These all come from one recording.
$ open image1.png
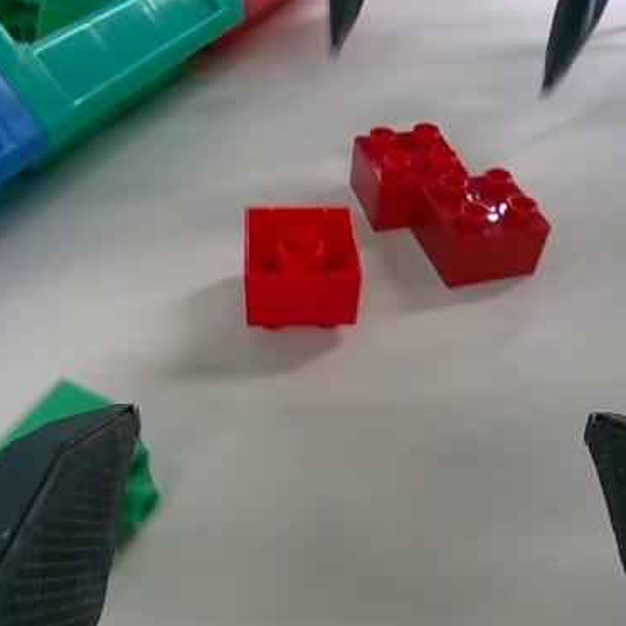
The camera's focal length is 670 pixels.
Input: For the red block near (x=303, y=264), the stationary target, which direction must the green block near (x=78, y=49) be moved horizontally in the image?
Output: right
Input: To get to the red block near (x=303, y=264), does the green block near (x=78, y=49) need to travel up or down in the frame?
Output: down
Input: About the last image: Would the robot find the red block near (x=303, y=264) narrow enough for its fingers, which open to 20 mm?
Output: no
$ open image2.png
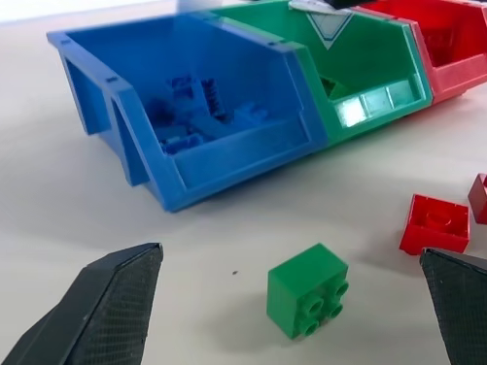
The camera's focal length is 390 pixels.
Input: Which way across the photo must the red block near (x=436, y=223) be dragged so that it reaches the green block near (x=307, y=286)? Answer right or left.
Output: left
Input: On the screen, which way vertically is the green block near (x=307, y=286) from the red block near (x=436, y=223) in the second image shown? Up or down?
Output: down
